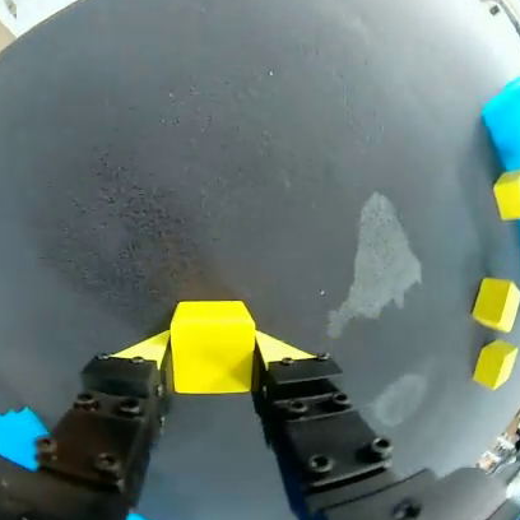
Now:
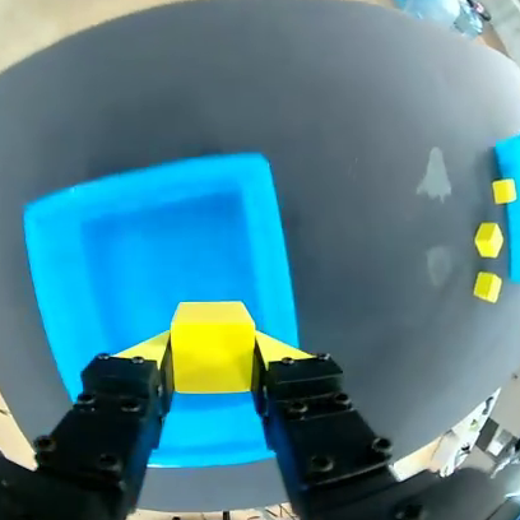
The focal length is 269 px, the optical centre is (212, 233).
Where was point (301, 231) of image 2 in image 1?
hidden
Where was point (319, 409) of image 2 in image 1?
on the gripper
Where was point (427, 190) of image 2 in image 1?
[359, 312]
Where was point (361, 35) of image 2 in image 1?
[147, 26]
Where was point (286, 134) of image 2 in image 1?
[32, 334]
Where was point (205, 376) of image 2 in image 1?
moved
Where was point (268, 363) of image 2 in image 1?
on the gripper
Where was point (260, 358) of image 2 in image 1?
on the gripper
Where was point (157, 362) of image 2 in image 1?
on the gripper
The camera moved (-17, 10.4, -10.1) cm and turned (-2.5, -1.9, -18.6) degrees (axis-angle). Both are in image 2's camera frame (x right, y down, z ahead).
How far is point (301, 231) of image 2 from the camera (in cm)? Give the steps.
In image 1: hidden, so can't triangulate
Estimated depth: about 22.1 cm
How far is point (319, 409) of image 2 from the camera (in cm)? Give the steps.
In image 1: it moves with the camera, so can't triangulate
Estimated depth: about 6.0 cm
